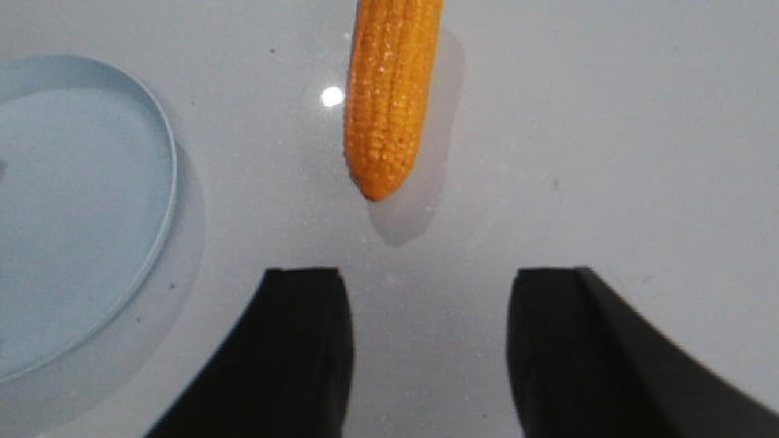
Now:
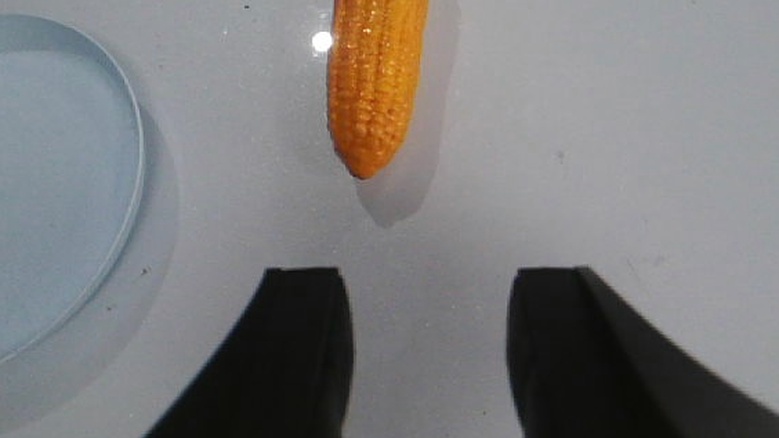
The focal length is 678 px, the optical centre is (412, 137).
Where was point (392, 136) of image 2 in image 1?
[403, 162]
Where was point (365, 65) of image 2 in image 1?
[379, 99]
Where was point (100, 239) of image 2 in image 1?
[132, 257]
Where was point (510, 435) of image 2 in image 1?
out of view
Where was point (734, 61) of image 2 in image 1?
[712, 100]
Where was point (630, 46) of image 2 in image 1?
[618, 86]
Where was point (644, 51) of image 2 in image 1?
[631, 91]
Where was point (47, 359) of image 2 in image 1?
[79, 367]
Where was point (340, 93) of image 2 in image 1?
[356, 123]
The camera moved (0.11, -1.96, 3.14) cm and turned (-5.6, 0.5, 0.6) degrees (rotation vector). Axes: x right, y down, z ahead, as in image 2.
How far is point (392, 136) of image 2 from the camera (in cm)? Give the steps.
Same point in image 1: (403, 162)
Lens distortion: small
Corrected for the turn = (403, 162) rotated by (5.6, -0.5, -0.6) degrees = (397, 96)
Disparity in y = 96 − 136 = -40 px
Pixels from centre = 96 − 137 = -41 px
Depth = (focal length × move down − pixels from centre × move ahead) / disparity = (678 × (-1.96) − (-41) × 3.14) / (-40) = (-1328.88 − (-128.74)) / (-40) = -1200.14 / (-40) = 30.0 cm
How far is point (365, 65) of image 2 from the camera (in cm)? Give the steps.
Same point in image 1: (379, 99)
Lens distortion: small
Corrected for the turn = (379, 99) rotated by (5.6, -0.5, -0.6) degrees = (372, 32)
Disparity in y = 32 − 65 = -33 px
Pixels from centre = 32 − 137 = -105 px
Depth = (focal length × move down − pixels from centre × move ahead) / disparity = (678 × (-1.96) − (-105) × 3.14) / (-33) = (-1328.88 − (-329.7)) / (-33) = -999.18 / (-33) = 30.3 cm
